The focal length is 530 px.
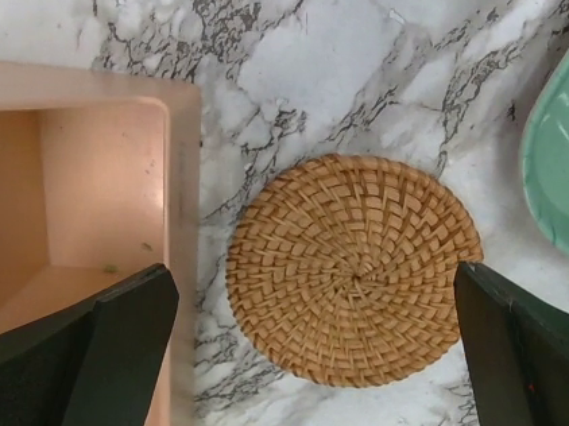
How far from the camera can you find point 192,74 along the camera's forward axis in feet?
0.659

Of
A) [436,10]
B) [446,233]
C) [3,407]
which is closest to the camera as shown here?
[3,407]

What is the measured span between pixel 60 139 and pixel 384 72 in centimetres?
12.7

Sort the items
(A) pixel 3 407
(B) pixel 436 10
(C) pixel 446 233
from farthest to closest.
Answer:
1. (C) pixel 446 233
2. (B) pixel 436 10
3. (A) pixel 3 407

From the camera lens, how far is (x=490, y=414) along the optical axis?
11.4cm

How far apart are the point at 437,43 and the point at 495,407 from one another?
5.15 inches

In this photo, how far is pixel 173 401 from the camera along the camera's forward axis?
8.12 inches

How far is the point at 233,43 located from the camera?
0.195 meters

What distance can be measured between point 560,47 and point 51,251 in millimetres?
216

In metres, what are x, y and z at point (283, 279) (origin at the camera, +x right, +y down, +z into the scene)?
(0.000, 0.028, 0.222)

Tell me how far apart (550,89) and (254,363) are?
16.8 centimetres

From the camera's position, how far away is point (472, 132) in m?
0.199

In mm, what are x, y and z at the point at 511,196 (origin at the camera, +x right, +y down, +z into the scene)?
(92, -7, 206)

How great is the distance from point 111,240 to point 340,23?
0.126 meters

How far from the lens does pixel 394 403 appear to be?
246 mm

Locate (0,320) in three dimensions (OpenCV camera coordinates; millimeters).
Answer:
(-97, 37, 191)

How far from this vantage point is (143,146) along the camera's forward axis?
210mm

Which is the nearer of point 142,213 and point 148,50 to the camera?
point 148,50

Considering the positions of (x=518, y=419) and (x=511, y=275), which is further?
(x=511, y=275)

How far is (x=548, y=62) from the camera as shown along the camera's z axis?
0.187 meters

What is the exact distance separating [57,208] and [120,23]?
0.255ft

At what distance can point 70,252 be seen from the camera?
0.747 feet

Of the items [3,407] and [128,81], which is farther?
[128,81]
